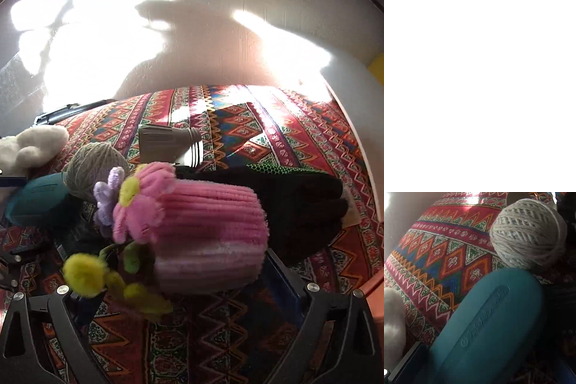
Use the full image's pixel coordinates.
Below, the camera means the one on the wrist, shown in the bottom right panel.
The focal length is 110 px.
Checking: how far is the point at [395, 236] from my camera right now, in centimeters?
29.9
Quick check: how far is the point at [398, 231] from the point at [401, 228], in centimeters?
1.8
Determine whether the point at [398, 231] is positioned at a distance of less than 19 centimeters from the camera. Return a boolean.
False
